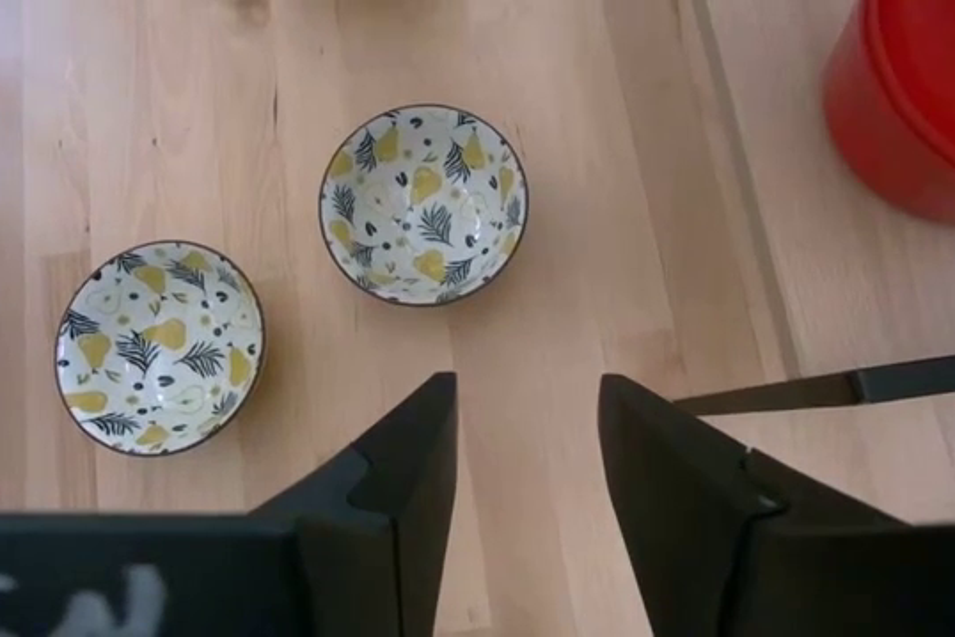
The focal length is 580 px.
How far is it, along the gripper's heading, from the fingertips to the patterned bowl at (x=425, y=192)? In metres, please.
Approx. 0.292 metres
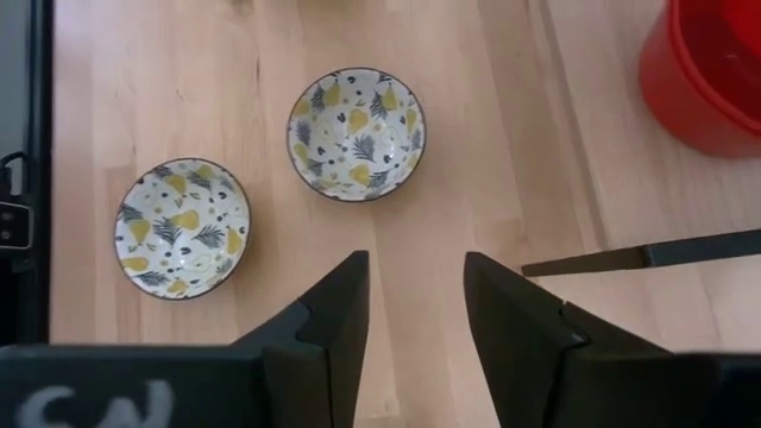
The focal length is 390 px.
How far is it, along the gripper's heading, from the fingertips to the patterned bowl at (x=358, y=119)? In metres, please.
Approx. 0.296 metres
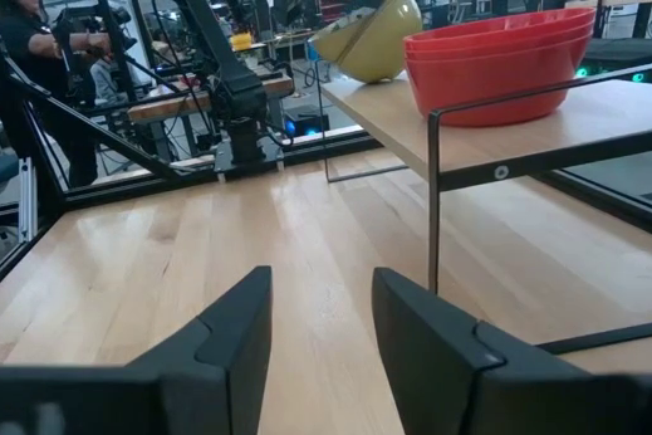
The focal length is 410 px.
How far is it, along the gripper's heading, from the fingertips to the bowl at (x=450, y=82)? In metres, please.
Approx. 0.185 metres
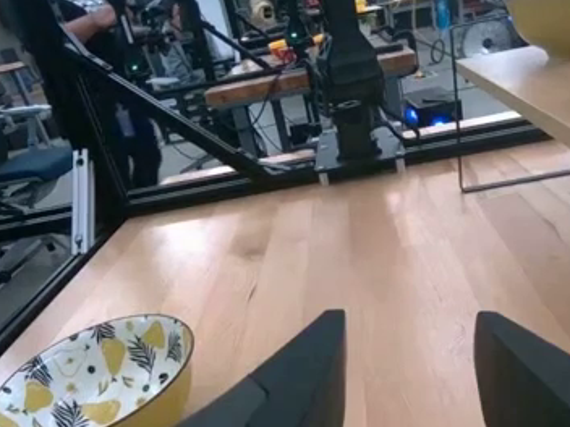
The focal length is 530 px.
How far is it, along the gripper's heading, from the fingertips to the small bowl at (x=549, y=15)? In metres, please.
Approx. 0.380 metres
